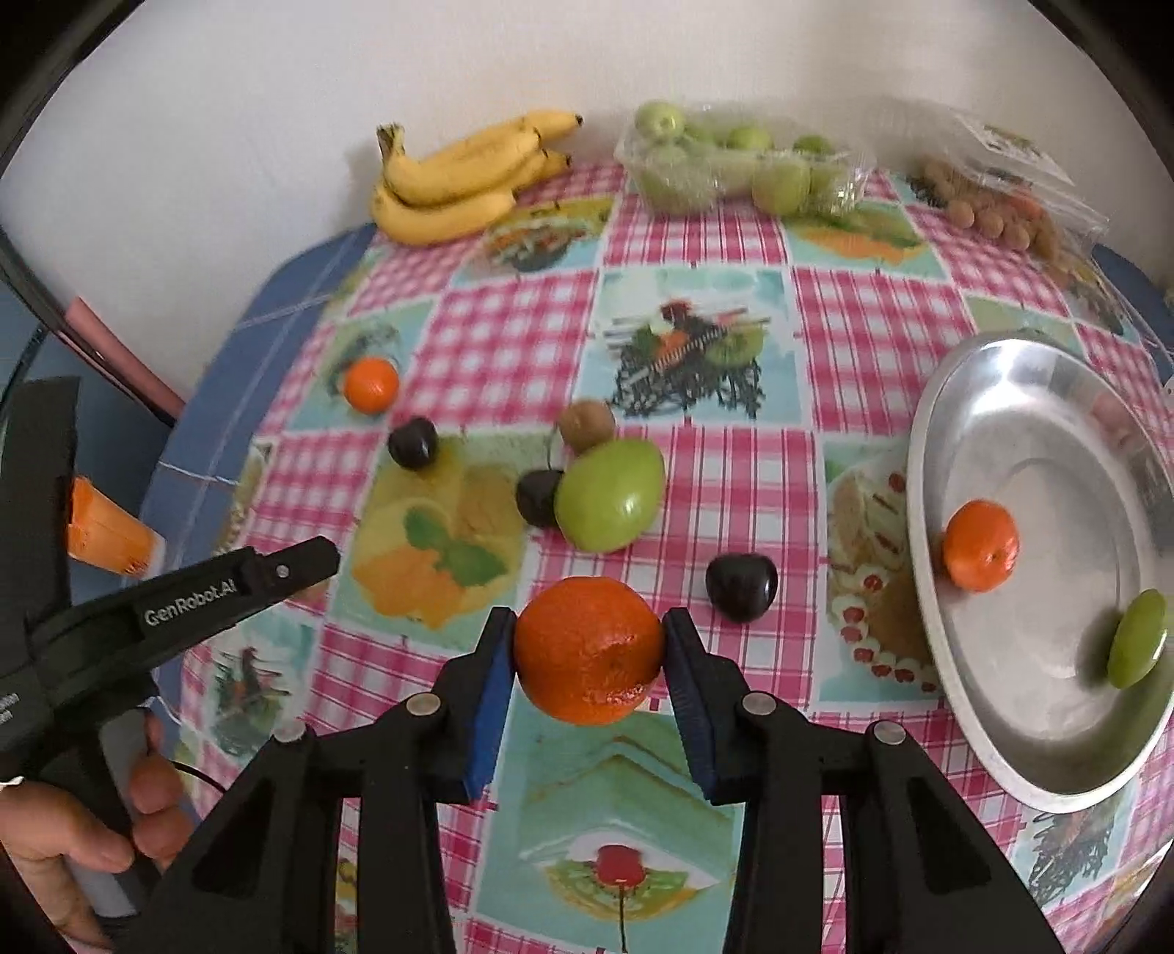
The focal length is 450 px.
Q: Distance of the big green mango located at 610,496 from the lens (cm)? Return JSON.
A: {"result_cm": 17.4}
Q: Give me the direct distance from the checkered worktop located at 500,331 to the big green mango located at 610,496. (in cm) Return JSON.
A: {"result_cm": 16.7}
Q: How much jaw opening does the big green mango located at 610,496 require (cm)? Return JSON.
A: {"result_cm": 4.9}
